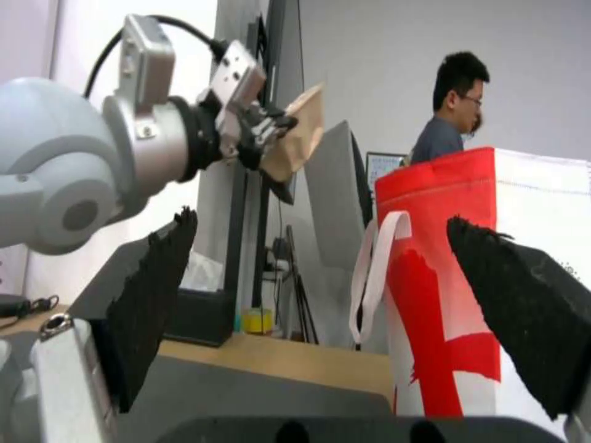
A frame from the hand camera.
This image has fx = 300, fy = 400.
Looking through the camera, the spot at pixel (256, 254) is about 153.9 cm away.
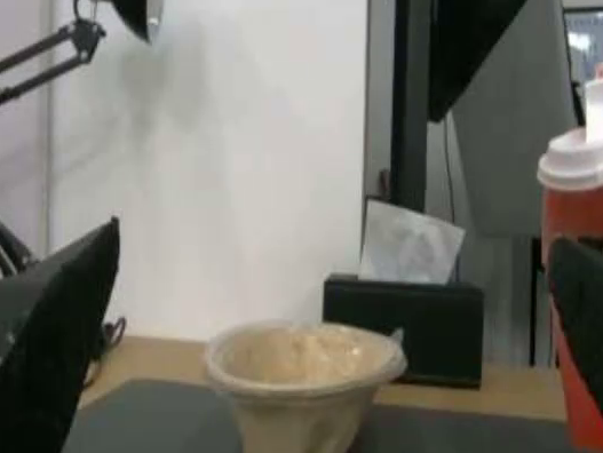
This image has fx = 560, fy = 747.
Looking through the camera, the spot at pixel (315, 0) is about 89.1 cm away.
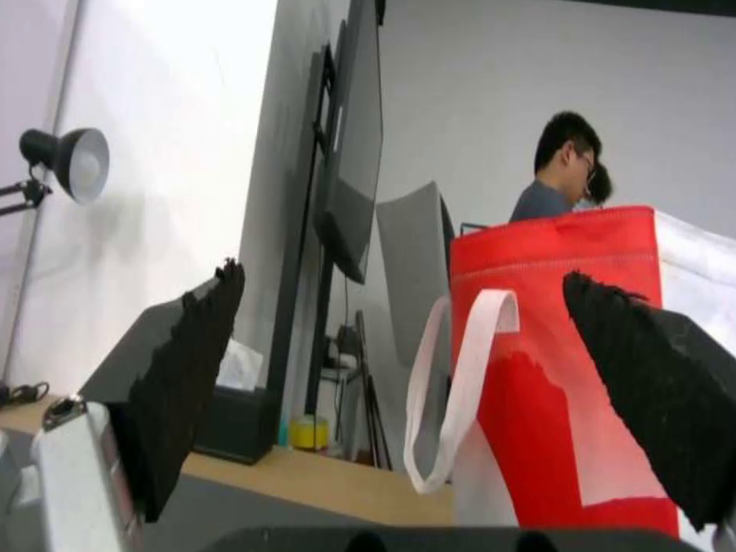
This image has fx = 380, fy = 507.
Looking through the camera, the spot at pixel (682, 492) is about 8.1 cm away.
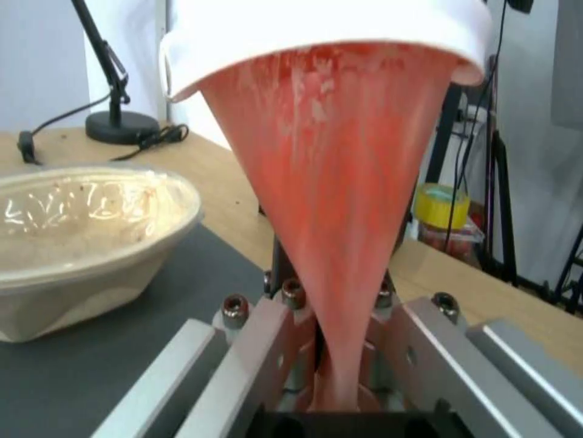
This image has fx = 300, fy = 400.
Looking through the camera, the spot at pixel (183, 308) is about 25.0 cm away.
